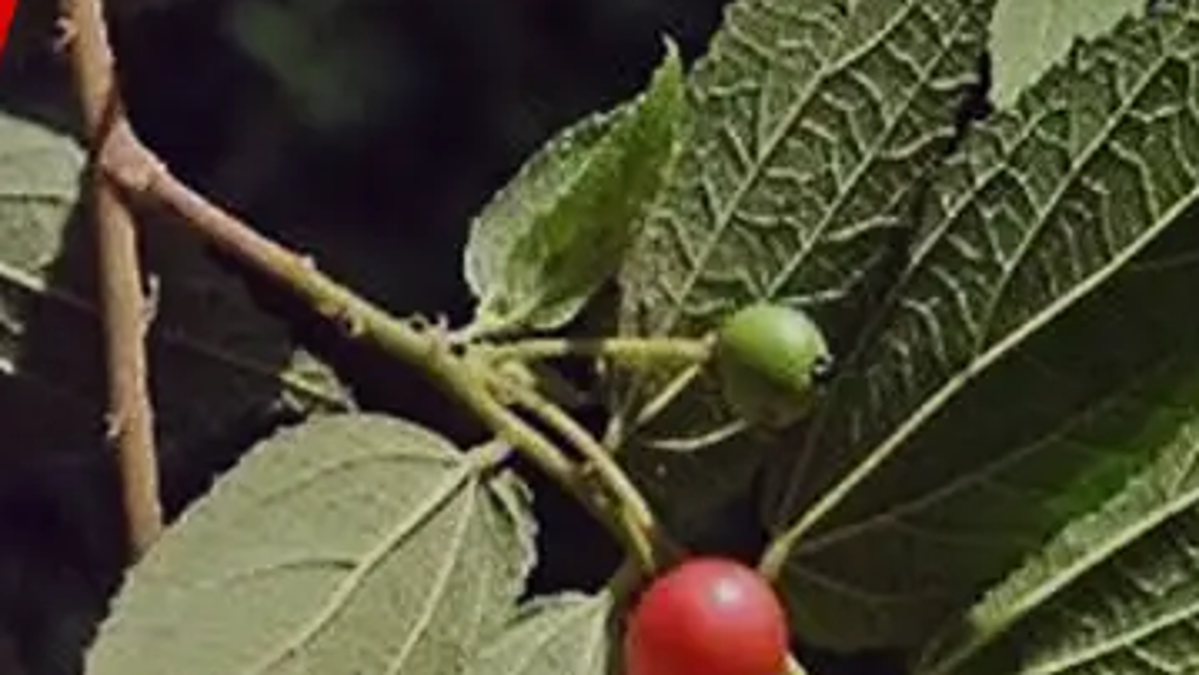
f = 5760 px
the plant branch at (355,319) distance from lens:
0.40 metres
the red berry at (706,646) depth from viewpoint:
0.39 metres
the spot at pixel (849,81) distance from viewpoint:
0.40 metres
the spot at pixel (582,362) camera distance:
0.41 metres
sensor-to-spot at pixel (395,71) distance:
0.46 metres
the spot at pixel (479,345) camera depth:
0.40 metres
